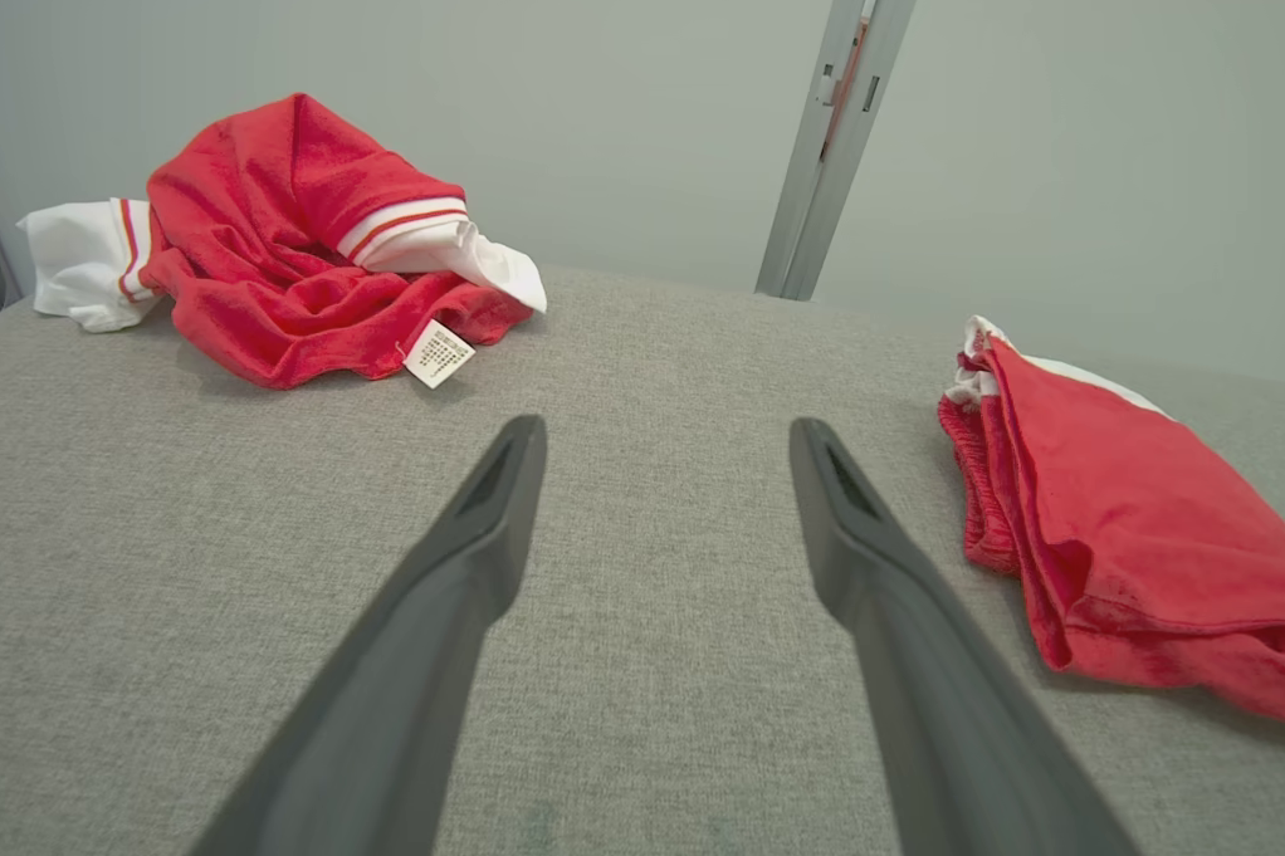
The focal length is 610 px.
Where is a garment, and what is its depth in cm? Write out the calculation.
Location: (311, 245)
Edges: (73, 318), (464, 197)
Size in the image = sqrt((464 - 73)**2 + (318 - 197)**2) = 409 px
Real size ~ 20.2 cm
Depth = focal length * real size / size in the image = 610 * 20.2 / 409 = 30.1 cm
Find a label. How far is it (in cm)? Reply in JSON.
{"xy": [439, 352], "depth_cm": 27.8}
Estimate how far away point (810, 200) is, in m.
0.711
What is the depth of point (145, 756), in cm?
15.6
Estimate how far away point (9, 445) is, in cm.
23.0
